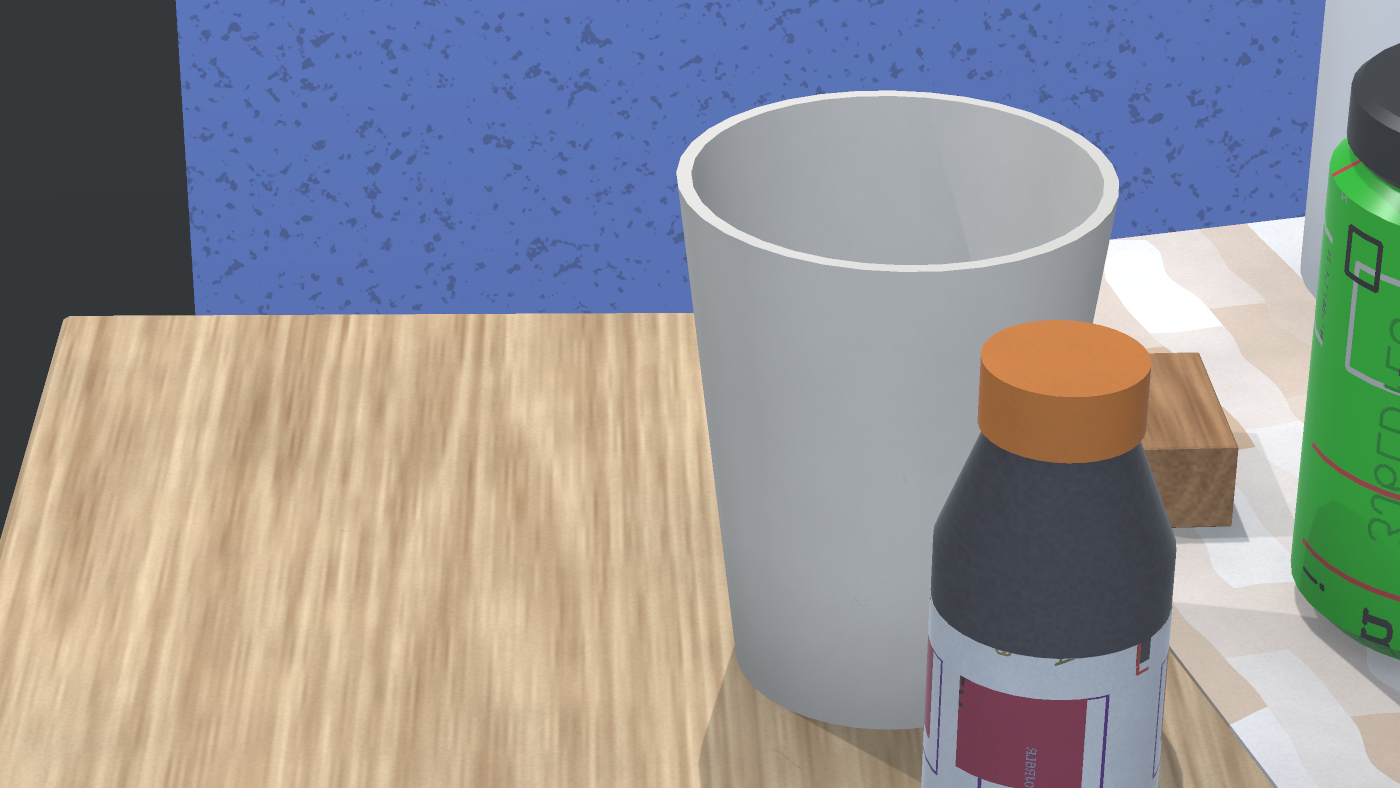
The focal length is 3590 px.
Query: Which has more distance from the camera: the bottle at 1051,574 or the point at 1393,240?
Result: The point at 1393,240.
Query: Which has more distance from the camera: the cup at 865,357 or the point at 424,163?
Result: The point at 424,163.
Query: Which has more distance from the camera: the point at 495,19 or the point at 914,551?
Result: The point at 495,19.
Query: Which has more distance from the camera: the point at 1047,422 or the point at 466,589?
Result: The point at 466,589.
